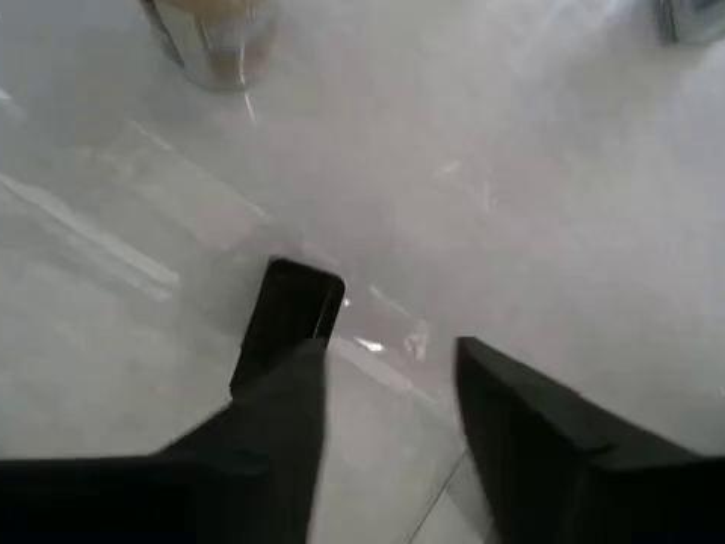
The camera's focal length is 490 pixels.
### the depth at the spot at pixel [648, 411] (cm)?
around 31.2 centimetres

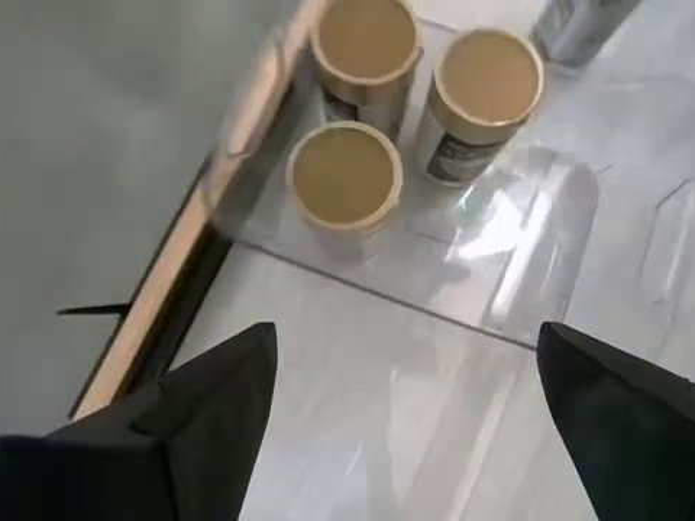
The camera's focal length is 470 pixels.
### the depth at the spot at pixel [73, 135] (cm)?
around 128.5 centimetres

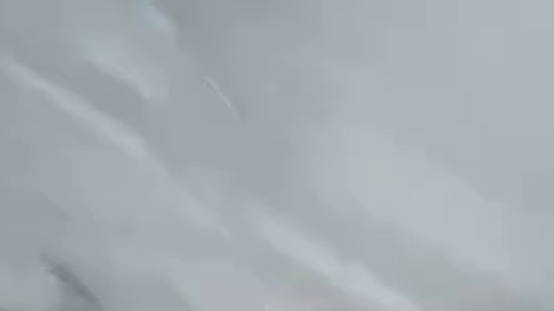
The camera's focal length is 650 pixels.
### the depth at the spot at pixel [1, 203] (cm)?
around 39.4 centimetres

